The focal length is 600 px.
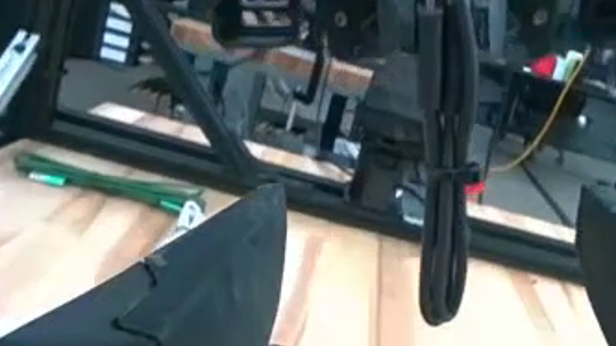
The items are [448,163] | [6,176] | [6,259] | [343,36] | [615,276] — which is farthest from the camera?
[6,176]

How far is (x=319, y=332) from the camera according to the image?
1.464ft

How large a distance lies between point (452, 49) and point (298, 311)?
1.122ft

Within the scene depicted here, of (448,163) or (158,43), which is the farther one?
(158,43)

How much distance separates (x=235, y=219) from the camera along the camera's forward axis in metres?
0.091

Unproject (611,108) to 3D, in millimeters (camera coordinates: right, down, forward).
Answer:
(2147, -450, 3999)

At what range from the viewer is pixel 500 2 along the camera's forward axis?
16.8cm

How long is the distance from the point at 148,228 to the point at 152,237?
0.048ft

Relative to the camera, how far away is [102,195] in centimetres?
56.9

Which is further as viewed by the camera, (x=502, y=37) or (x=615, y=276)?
(x=502, y=37)

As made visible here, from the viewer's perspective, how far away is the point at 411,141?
604 mm

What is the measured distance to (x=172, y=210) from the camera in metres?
0.561

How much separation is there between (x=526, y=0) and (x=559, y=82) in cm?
416.6

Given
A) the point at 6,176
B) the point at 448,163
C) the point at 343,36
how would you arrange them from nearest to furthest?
the point at 448,163 < the point at 343,36 < the point at 6,176

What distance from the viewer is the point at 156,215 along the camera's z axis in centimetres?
55.4

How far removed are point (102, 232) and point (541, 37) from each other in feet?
1.306

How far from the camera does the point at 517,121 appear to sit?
408.8 centimetres

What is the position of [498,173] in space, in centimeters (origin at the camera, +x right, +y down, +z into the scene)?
(122.9, 0.0, 377.4)

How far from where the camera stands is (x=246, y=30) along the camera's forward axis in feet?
0.818

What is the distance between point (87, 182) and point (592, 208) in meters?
0.530

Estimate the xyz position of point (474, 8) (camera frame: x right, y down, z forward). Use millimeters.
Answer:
(45, -44, 155)

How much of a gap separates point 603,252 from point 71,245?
446 millimetres

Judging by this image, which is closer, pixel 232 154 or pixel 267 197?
pixel 267 197
